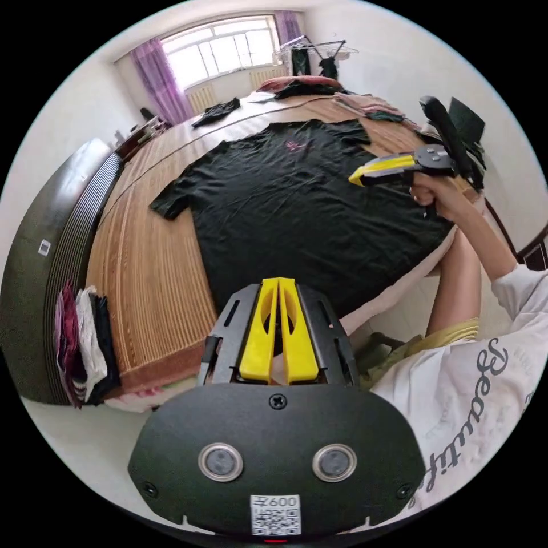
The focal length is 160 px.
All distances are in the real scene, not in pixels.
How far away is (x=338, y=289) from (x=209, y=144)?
1.051m

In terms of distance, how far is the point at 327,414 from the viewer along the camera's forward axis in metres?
0.042

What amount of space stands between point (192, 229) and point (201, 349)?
1.275ft

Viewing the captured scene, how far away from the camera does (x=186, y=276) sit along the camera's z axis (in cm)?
44.7

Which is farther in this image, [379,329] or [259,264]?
[379,329]

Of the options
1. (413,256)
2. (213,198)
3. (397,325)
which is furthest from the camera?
(397,325)

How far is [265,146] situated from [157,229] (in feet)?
1.954

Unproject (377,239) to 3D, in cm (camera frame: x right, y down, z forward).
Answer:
(27.4, -10.8, 38.5)

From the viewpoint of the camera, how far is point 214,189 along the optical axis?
54.4 centimetres

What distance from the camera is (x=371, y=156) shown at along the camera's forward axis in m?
0.482

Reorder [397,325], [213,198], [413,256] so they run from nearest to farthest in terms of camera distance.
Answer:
1. [413,256]
2. [213,198]
3. [397,325]

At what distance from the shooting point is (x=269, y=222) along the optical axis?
451 mm

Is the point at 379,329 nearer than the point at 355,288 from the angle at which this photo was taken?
No

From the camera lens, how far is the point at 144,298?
449 mm

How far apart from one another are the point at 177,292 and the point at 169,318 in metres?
0.083

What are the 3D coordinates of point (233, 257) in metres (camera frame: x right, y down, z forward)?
(-0.121, -0.059, 0.437)

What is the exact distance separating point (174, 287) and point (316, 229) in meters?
0.455

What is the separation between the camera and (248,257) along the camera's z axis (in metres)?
0.428

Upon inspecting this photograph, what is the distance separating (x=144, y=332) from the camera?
40.5cm

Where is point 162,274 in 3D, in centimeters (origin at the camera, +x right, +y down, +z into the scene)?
(-38.3, -1.6, 46.5)

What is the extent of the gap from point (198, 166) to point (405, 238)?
906 mm

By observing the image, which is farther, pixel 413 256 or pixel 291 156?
pixel 291 156

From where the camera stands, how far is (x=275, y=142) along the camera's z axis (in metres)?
0.593
